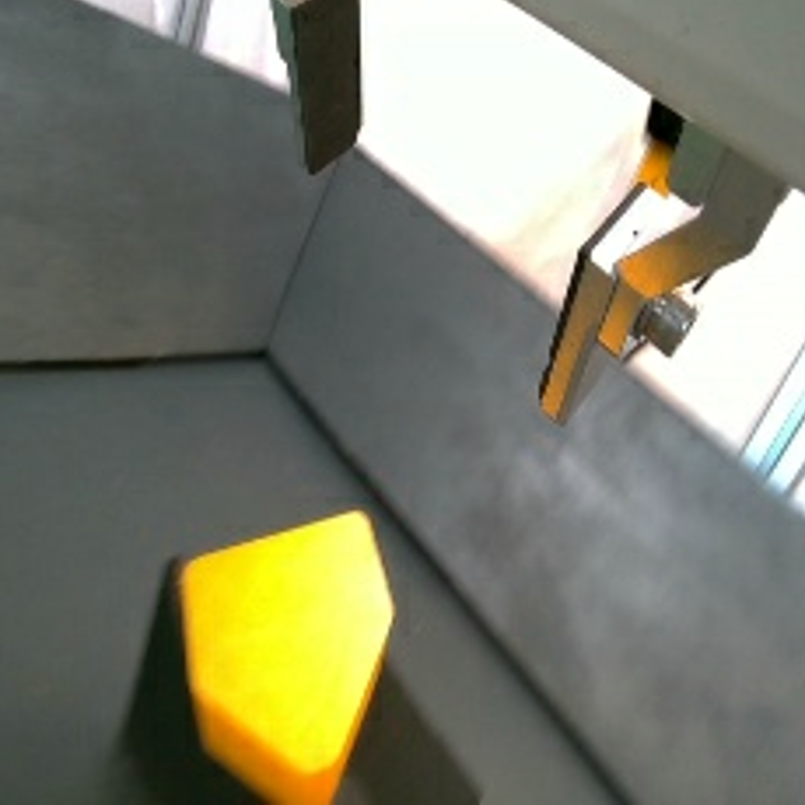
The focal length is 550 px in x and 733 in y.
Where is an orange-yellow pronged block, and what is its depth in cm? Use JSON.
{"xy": [285, 635], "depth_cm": 17.1}
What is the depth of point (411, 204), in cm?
56.5
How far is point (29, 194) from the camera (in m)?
0.363
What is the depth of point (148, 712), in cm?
22.0
